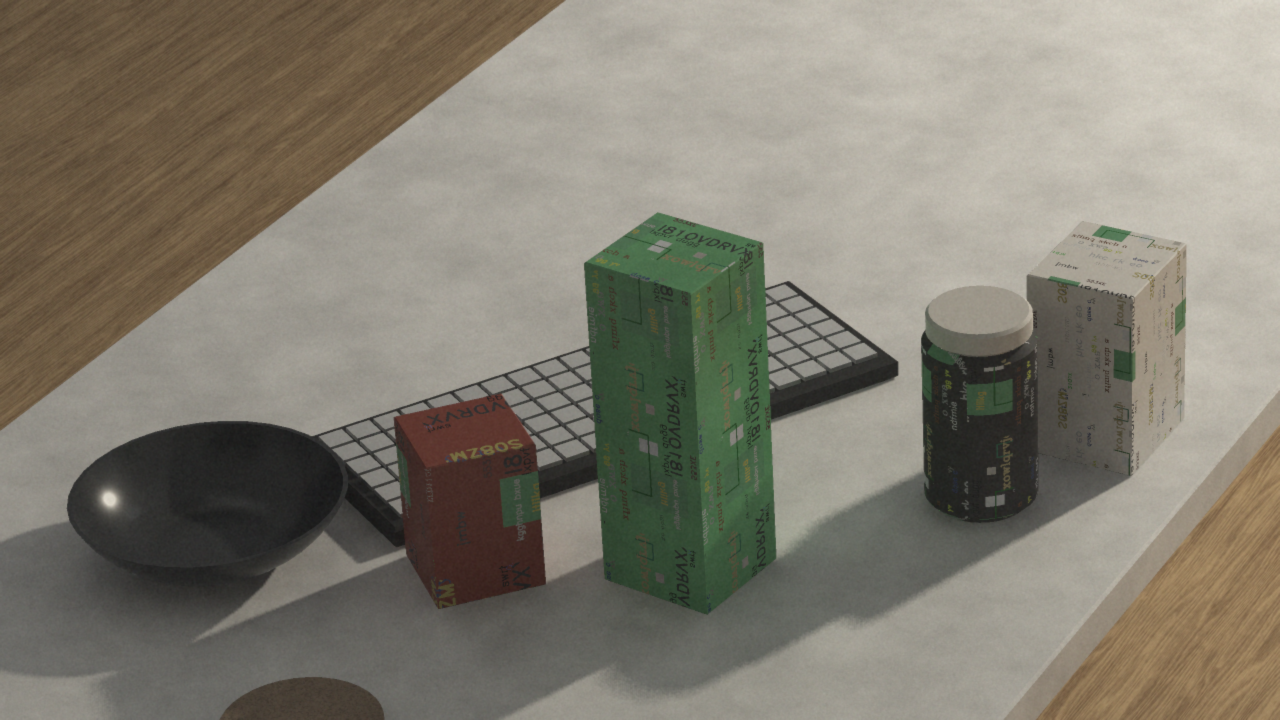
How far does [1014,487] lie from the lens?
8.184 feet

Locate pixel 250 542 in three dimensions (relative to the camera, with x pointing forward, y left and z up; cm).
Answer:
(252.3, 23.3, -10.9)

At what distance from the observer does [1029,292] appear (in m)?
2.521

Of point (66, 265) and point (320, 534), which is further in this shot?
point (66, 265)

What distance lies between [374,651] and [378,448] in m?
0.202

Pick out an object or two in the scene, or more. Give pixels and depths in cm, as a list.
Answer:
- jar (980, 404): 246.1 cm
- box (470, 500): 242.8 cm

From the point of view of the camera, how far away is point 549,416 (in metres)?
2.610

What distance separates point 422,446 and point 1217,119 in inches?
30.72

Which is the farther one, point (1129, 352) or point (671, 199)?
point (671, 199)

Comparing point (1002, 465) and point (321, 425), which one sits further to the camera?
point (321, 425)

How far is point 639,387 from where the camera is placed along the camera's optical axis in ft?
7.830

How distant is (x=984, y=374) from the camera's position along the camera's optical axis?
245.1cm

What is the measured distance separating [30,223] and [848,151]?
5.072ft

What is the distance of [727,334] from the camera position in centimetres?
237.3

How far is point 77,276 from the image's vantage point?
4.180 meters

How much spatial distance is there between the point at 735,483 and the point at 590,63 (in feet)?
2.403

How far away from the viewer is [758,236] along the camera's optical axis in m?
2.840

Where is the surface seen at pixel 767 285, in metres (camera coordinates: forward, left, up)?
(2.779, -0.084, 0.049)
